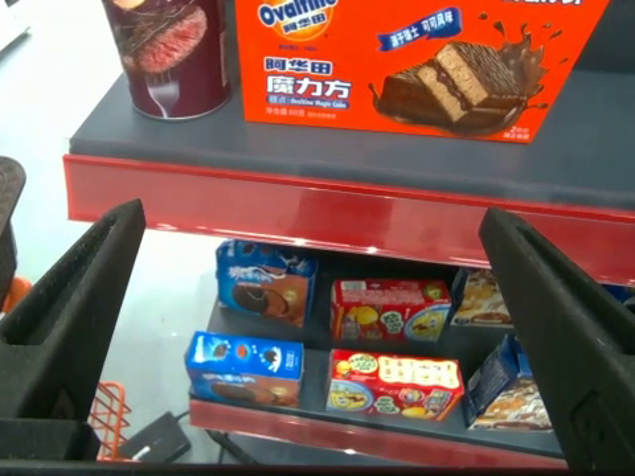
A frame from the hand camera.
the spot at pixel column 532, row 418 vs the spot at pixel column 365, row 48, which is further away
The spot at pixel column 532, row 418.

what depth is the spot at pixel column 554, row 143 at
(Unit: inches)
~10.5 inches.

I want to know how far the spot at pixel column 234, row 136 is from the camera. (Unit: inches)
~10.0 inches.

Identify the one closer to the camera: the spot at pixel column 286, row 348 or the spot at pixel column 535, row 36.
The spot at pixel column 535, row 36.

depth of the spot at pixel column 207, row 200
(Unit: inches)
~9.7 inches.

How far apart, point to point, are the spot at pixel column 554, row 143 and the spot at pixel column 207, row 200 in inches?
~8.1 inches.

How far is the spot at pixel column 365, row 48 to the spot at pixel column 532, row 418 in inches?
~18.2 inches.

